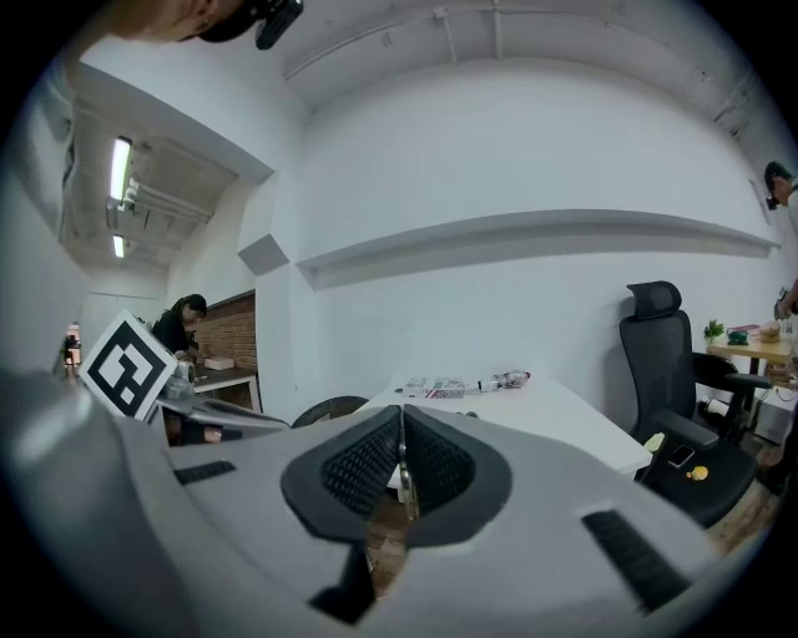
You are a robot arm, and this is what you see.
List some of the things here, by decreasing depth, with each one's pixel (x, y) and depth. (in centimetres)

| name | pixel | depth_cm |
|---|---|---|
| black office chair | [334, 408] | 98.3 |
| white cardboard box | [435, 388] | 75.5 |
| clear plastic bottle | [514, 379] | 69.8 |

